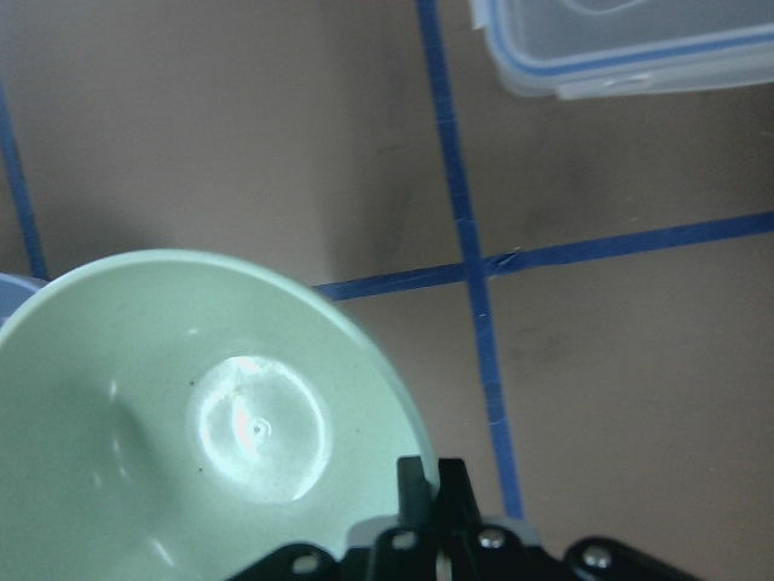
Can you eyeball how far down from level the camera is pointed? About 79 degrees
